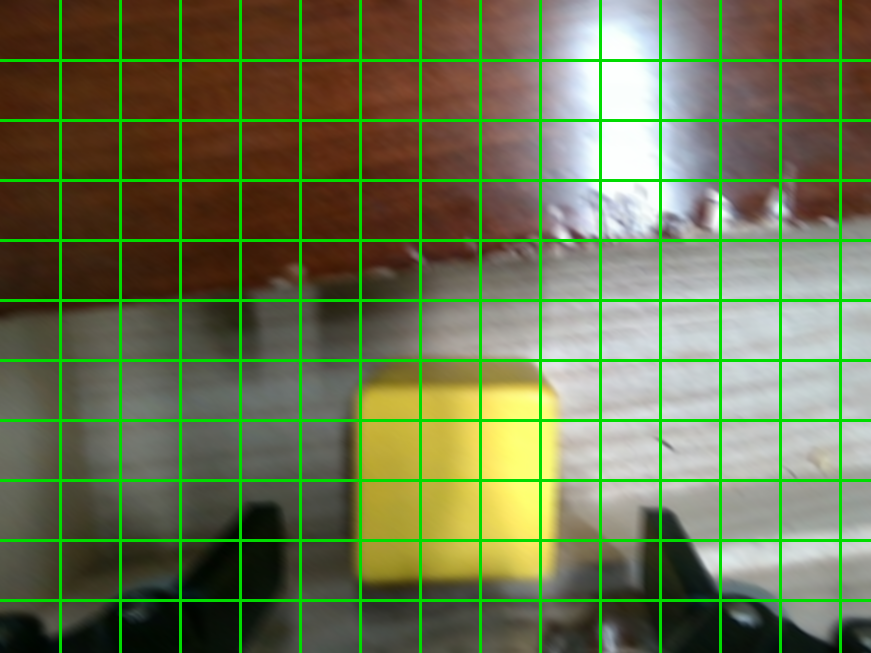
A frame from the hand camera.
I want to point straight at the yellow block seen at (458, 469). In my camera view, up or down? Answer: up
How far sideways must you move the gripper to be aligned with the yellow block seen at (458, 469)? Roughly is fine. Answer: left: 1 mm
